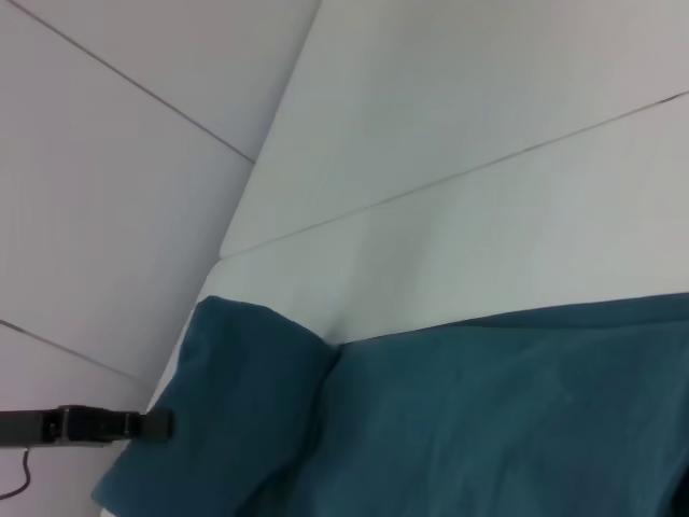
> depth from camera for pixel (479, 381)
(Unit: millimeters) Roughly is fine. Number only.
422
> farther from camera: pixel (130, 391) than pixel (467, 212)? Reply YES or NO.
YES
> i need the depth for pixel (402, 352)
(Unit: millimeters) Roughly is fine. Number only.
509
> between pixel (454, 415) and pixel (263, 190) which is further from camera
pixel (263, 190)
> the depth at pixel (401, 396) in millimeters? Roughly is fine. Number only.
482
